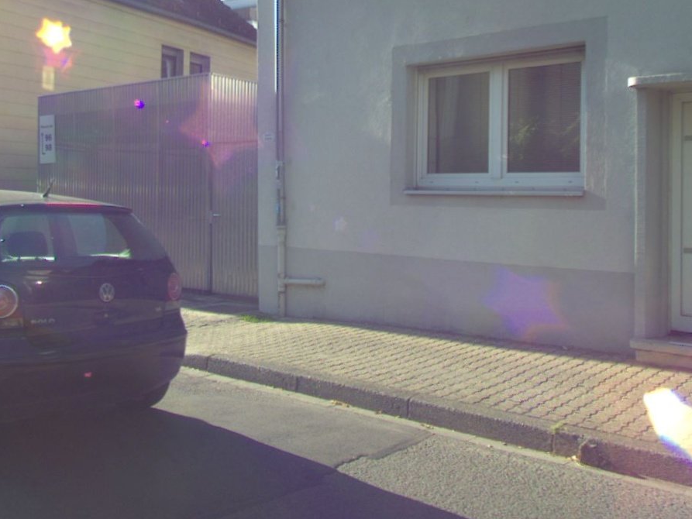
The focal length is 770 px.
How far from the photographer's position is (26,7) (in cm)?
1597

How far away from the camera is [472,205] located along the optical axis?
24.5 ft

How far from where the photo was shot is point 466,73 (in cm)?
819

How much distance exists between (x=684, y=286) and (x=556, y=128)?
2.04 meters

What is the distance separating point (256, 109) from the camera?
1119 cm

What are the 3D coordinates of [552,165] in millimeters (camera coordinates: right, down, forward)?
(1796, -813, 6940)

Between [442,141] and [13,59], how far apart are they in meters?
11.5

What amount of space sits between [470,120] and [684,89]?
96.6 inches

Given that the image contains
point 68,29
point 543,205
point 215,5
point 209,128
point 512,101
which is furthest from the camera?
point 215,5

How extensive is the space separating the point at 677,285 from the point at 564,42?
2.38 m

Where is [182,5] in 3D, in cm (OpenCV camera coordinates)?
(-452, -682, 2055)

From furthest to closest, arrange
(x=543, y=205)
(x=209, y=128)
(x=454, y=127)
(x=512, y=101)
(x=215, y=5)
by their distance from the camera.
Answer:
(x=215, y=5) > (x=209, y=128) > (x=454, y=127) > (x=512, y=101) > (x=543, y=205)

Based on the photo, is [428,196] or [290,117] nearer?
[428,196]

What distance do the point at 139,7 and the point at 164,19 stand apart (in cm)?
103

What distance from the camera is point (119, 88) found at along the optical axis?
37.3 ft

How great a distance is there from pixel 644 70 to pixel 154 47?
16.0 m

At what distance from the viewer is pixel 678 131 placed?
6.57 metres

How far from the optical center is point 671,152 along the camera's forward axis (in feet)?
21.6

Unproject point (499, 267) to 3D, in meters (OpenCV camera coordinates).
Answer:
(1.40, 0.06, 7.36)

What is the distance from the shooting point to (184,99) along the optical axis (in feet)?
34.5

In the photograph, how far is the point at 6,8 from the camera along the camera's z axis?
15544mm

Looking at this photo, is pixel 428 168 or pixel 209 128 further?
pixel 209 128

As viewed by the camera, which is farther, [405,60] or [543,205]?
[405,60]
